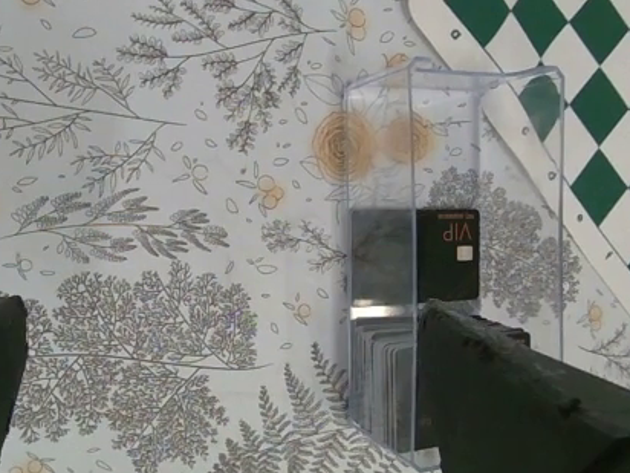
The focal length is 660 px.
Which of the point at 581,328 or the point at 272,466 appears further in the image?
the point at 581,328

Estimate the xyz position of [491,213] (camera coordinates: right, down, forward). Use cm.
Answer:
(10.5, -1.4, 41.7)

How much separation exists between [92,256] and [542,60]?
0.297 meters

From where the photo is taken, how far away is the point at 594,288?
457mm

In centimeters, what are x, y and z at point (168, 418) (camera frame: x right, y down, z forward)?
(-7.5, 9.3, 33.0)

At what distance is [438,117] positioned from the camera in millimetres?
396

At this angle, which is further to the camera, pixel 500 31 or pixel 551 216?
pixel 551 216

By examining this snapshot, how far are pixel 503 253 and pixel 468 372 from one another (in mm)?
315

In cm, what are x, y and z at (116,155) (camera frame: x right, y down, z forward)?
(-9.7, -4.0, 31.3)

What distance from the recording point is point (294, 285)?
1.178 feet

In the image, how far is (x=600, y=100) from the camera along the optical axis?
0.453 m

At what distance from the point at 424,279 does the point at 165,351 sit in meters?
0.149

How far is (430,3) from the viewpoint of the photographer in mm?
382

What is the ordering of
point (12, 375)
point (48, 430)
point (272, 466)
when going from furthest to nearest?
point (272, 466) > point (48, 430) > point (12, 375)

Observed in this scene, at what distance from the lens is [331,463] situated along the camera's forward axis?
37.4 centimetres

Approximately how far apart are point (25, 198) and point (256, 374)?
150mm

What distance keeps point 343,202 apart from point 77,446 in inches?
7.42

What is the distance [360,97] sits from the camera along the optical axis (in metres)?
0.372

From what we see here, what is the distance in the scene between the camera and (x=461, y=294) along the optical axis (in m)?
0.400

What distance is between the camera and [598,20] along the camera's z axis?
44.9 cm

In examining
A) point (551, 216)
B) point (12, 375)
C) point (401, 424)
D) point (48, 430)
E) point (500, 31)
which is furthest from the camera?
point (551, 216)

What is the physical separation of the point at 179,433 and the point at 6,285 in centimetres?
11.5

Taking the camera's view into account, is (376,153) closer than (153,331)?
No
